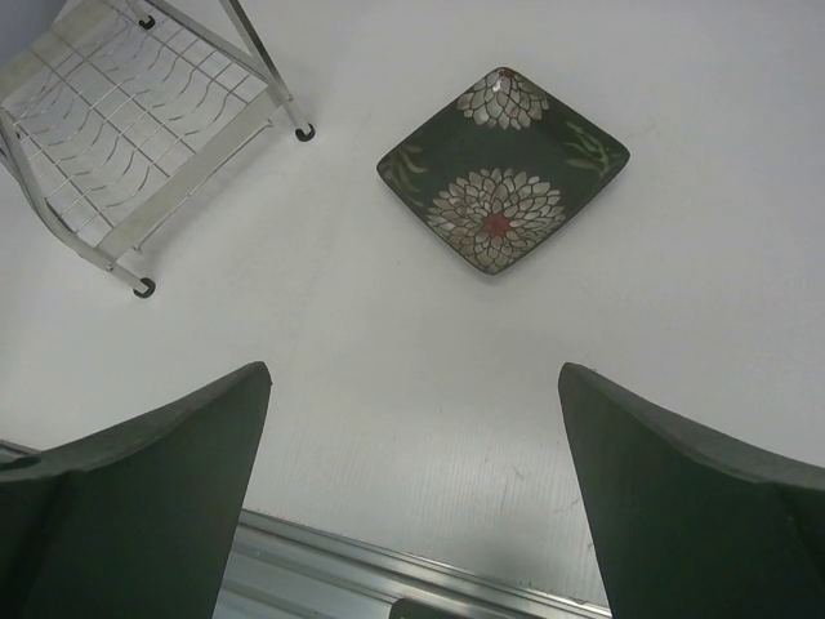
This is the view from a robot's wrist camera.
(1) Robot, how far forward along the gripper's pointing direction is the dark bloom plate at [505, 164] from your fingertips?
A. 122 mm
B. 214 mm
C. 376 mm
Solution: C
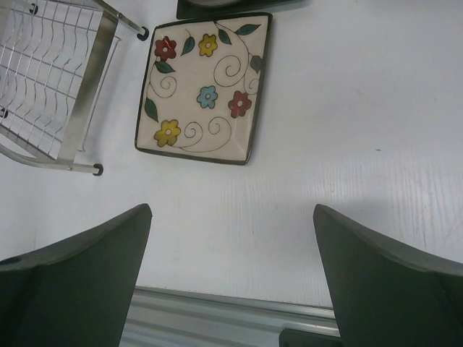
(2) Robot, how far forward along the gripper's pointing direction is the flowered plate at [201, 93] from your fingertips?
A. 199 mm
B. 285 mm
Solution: B
